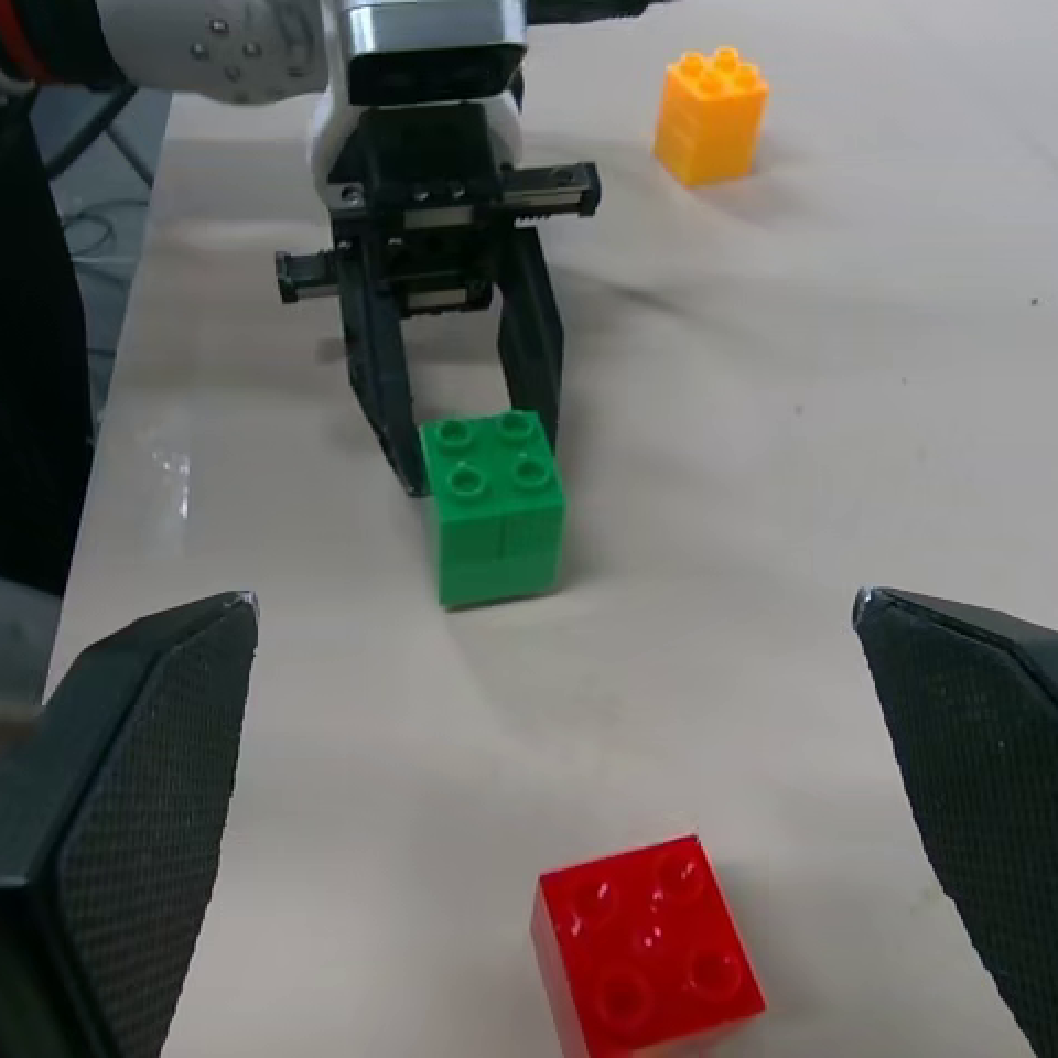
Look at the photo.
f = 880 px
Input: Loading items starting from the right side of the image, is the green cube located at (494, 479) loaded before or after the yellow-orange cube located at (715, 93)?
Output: after
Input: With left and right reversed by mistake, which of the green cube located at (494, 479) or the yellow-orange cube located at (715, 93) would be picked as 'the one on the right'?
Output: the green cube
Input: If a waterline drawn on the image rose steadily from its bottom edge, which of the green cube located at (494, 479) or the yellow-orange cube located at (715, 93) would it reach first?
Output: the green cube
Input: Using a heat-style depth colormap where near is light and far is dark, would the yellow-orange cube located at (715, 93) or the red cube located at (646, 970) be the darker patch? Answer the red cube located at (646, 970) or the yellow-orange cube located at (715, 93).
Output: the yellow-orange cube
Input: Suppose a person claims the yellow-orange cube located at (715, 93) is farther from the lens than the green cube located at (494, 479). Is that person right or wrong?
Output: right
